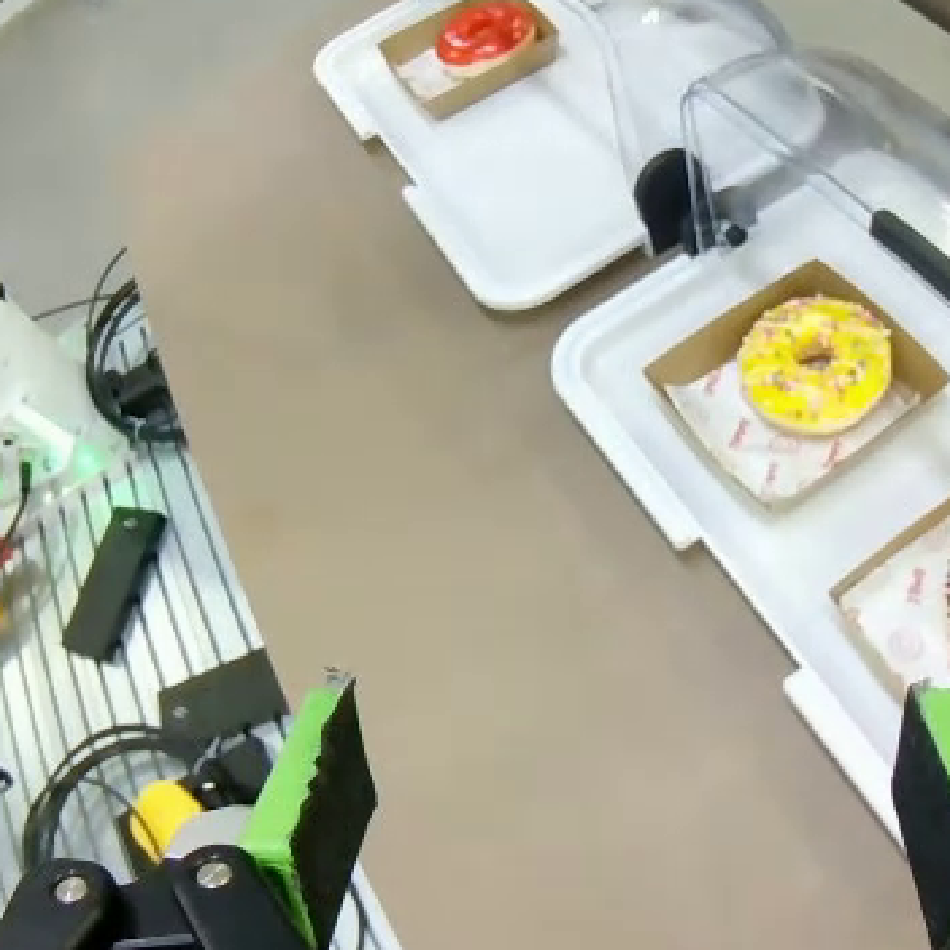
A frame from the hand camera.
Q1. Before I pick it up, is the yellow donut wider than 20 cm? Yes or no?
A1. No

